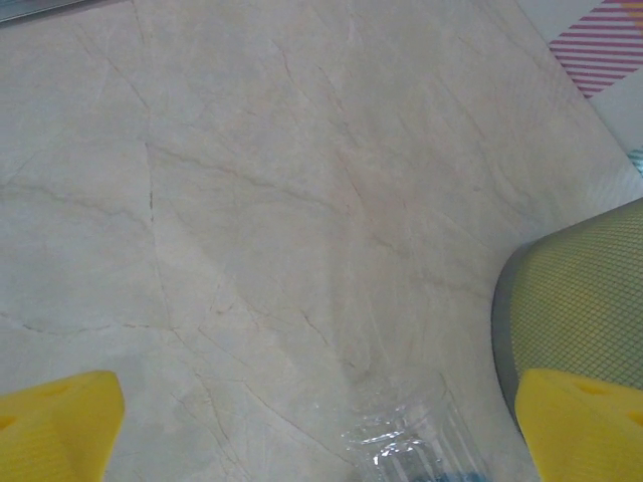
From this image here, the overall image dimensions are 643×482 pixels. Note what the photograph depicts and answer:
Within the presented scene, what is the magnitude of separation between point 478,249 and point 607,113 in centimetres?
33.7

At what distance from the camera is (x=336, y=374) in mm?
240

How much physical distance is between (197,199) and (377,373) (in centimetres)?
15.6

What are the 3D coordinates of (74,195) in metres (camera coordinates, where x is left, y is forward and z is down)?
(0.127, 0.206, -0.025)

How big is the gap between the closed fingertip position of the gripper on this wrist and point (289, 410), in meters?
0.14

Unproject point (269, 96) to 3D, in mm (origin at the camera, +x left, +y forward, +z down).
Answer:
(33, 280, -103)

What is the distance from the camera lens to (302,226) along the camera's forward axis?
0.26 meters

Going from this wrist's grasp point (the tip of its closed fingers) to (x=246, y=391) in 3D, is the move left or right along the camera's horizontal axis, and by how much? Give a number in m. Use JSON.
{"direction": "left", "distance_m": 0.039}

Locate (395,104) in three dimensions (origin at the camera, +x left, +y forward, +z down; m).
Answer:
(-0.068, 0.336, -0.117)

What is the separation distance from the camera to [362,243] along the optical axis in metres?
0.28

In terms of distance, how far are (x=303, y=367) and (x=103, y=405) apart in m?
0.16

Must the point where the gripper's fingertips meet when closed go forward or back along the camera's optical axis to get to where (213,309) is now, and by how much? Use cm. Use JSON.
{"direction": "forward", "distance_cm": 12.7}

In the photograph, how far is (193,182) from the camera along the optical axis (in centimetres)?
23.7

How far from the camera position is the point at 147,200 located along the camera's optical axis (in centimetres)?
22.2

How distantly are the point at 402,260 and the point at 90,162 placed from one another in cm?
20.9

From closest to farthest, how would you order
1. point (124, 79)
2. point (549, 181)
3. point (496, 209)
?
point (124, 79)
point (496, 209)
point (549, 181)

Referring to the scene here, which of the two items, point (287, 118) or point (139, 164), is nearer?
point (139, 164)

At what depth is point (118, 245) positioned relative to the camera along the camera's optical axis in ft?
0.68

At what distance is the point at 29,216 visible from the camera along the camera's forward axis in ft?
0.64

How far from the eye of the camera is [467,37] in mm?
418

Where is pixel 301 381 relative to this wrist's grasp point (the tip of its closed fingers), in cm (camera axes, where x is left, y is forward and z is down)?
(0.9, 13.7, 4.6)

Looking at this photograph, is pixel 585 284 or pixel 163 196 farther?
pixel 585 284

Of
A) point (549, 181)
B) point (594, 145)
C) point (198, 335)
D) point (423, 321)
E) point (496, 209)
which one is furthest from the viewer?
point (594, 145)

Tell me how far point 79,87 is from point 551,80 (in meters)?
0.50

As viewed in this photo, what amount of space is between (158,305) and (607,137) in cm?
56.2

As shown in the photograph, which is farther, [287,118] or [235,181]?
[287,118]

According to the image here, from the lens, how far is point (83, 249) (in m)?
0.20
